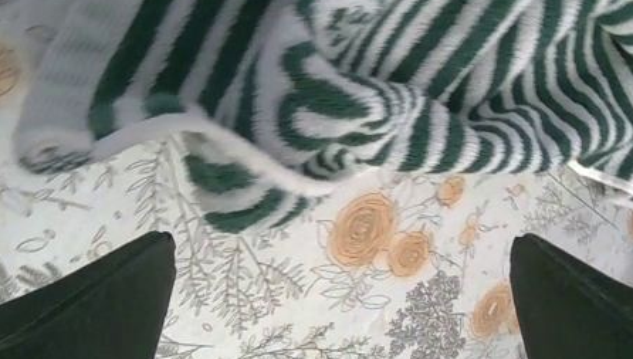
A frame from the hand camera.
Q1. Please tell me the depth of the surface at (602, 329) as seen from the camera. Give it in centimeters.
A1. 9.5 centimeters

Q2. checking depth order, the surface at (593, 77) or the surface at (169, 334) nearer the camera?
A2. the surface at (169, 334)

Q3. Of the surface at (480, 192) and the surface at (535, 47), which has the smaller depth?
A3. the surface at (535, 47)

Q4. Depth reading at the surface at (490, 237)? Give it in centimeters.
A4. 35.4 centimeters

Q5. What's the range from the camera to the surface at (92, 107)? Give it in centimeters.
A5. 19.4 centimeters

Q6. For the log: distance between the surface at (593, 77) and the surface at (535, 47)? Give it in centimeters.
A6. 6.6 centimeters

